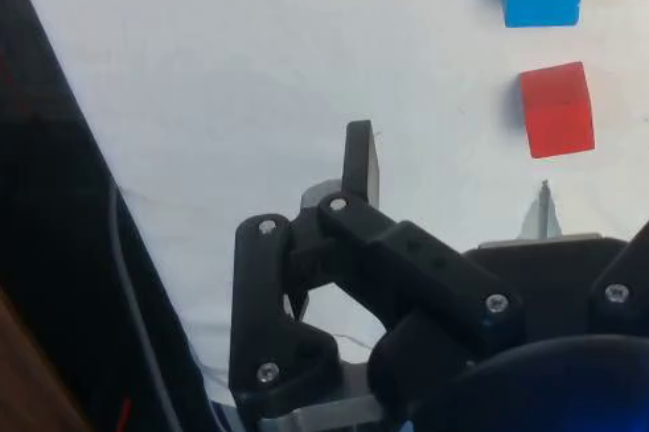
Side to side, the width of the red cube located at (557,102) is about 4.6 cm.
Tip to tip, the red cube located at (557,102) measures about 6.6 cm.
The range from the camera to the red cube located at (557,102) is 59.2 cm.
